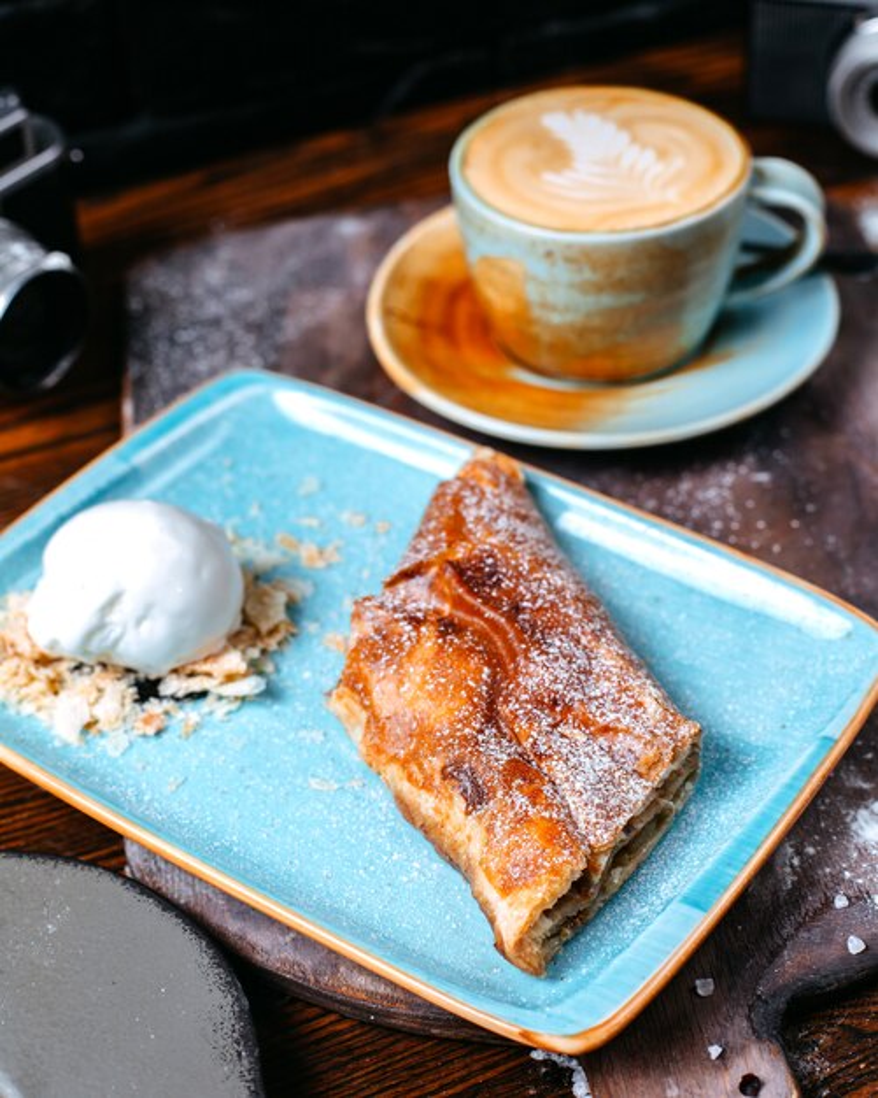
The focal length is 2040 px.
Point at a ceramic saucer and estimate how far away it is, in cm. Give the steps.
Pixel: (566, 411)
Edges: (370, 337), (815, 369)
Apparent size = sqrt((815 - 370)^2 + (369 - 337)^2) = 446 px
Real size ≈ 14.7 cm
Depth = focal length * real size / apparent size = 2040 * 14.7 / 446 = 67.2 cm
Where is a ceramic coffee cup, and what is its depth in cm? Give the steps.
Pixel: (616, 228)
Edges: (461, 228), (822, 225)
Apparent size = sqrt((822 - 461)^2 + (228 - 225)^2) = 361 px
Real size ≈ 11.5 cm
Depth = focal length * real size / apparent size = 2040 * 11.5 / 361 = 65.0 cm
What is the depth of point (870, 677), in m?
0.555
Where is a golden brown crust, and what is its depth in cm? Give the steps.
Pixel: (510, 711)
Edges: (440, 486), (577, 925)
Apparent size = sqrt((577 - 440)^2 + (925 - 486)^2) = 460 px
Real size ≈ 12.1 cm
Depth = focal length * real size / apparent size = 2040 * 12.1 / 460 = 53.7 cm
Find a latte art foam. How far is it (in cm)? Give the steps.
Pixel: (603, 158)
Edges: (463, 158), (747, 158)
Apparent size = 747 - 463 = 284 px
Real size ≈ 9.1 cm
Depth = focal length * real size / apparent size = 2040 * 9.1 / 284 = 65.4 cm
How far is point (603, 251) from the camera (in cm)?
62.7
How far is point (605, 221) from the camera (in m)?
0.633
